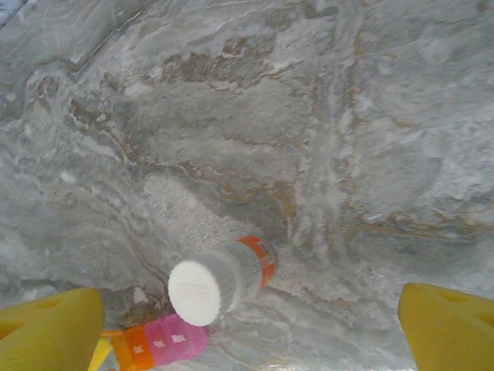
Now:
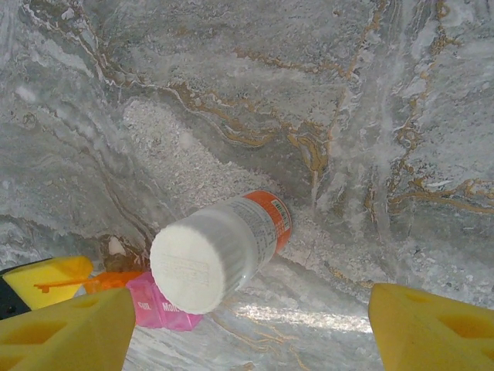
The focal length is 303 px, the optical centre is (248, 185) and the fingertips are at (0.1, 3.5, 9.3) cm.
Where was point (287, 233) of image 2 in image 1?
[272, 266]
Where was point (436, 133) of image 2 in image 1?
[365, 181]
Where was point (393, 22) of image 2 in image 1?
[324, 110]
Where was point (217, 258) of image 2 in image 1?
[213, 280]
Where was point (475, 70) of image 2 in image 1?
[381, 137]
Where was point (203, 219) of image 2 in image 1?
[204, 256]
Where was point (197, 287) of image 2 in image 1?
[202, 304]
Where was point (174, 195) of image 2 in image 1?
[185, 247]
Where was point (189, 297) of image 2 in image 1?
[197, 312]
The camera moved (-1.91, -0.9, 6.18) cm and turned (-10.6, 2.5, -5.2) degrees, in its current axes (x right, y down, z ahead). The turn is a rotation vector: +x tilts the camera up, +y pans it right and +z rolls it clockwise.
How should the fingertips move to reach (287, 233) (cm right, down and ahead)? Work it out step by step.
Same point in image 1: (272, 266)
Lens distortion: small
Without the rotation = (272, 266) rotated by (10.6, -2.5, 5.2) degrees = (253, 209)
Disparity in x = 253 - 287 = -34 px
Pixels from centre = 253 - 248 = 5 px
Depth = (focal length × move right - pixels from centre × move ahead) / disparity = (303 × (-1.91) - 5 × 6.18) / (-34) = (-578.73 - 30.9) / (-34) = -609.63 / (-34) = 17.9 cm
Right of the camera = (x - centre x) × depth / focal length = (287 - 248) × 17.9 / 303 = 2.3 cm
Down from the camera = (y - centre y) × depth / focal length = (233 - 185) × 17.9 / 303 = 2.8 cm
From the fingertips = (right, down, depth) - fingertips = (2.3, 2.8, 17.9) - (0.1, 3.5, 9.3) = (2.2, -0.7, 8.6) cm
Is that point where the fingertips would close? no
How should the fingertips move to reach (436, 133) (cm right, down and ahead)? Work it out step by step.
Same point in image 1: (365, 181)
Lens distortion: small
Without the rotation = (365, 181) rotated by (10.6, -2.5, 5.2) degrees = (354, 135)
Disparity in x = 354 - 436 = -82 px
Pixels from centre = 354 - 248 = 106 px
Depth = (focal length × move right - pixels from centre × move ahead) / disparity = (303 × (-1.91) - 106 × 6.18) / (-82) = (-578.73 - 655.08) / (-82) = -1233.81 / (-82) = 15.0 cm
Right of the camera ≈ 9.5 cm
Down from the camera ≈ -2.6 cm
From the fingertips = (right, down, depth) - fingertips = (9.5, -2.6, 15.0) - (0.1, 3.5, 9.3) = (9.4, -6.1, 5.7) cm
Is that point where the fingertips would close? no
